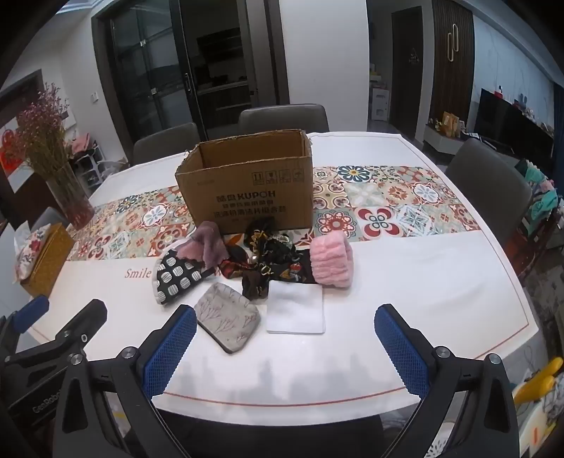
**Question:** If a lid made to fit the white cloth at (294, 305) were put over the cardboard box at (233, 181), would it be too small?
**Answer:** yes

**Question:** Would the claim that the white cloth at (294, 305) is smaller than the cardboard box at (233, 181) be incorrect for the real objects?
**Answer:** no

